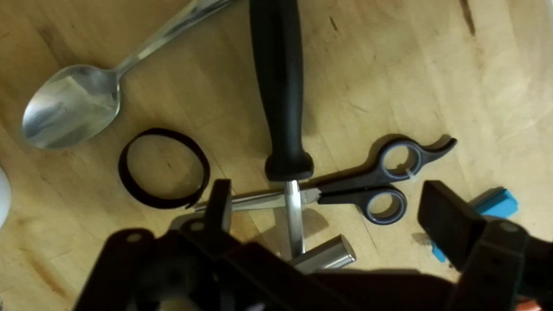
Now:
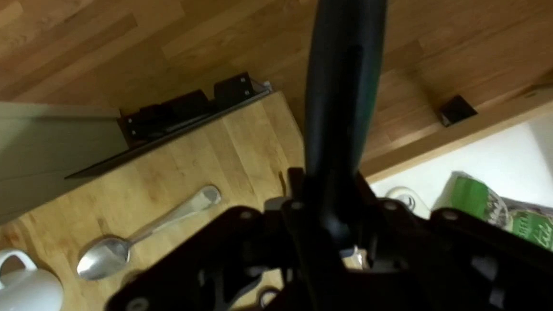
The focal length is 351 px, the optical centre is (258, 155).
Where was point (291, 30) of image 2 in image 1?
out of view
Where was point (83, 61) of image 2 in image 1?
out of view
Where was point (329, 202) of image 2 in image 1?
moved
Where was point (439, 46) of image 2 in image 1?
out of view
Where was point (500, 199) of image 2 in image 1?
out of view
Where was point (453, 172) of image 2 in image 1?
out of view
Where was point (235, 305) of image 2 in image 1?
[327, 166]
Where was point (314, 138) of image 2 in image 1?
moved
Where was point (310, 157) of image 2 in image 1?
moved
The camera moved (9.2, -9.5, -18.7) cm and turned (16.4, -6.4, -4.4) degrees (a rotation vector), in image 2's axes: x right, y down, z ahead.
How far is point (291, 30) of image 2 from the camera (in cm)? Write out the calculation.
In image 1: out of view, so can't triangulate
Depth ≈ 126.4 cm
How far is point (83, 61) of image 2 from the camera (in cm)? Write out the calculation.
In image 1: out of view, so can't triangulate
Depth ≈ 144.5 cm
